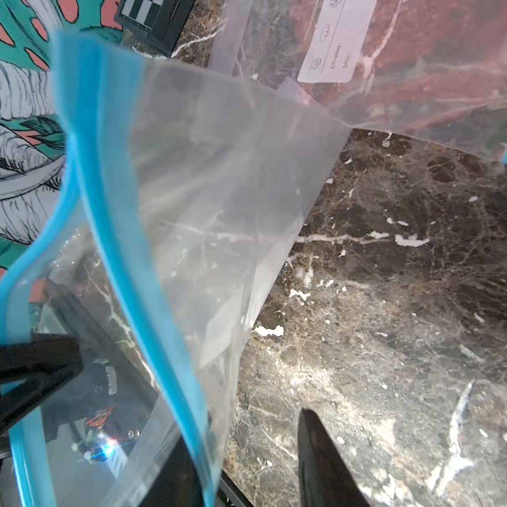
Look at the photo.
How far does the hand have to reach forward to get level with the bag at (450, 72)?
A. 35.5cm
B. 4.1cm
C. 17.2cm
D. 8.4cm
C.
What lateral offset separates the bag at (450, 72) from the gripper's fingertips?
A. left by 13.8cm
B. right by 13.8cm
B.
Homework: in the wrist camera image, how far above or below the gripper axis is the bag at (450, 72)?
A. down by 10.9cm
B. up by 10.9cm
B.
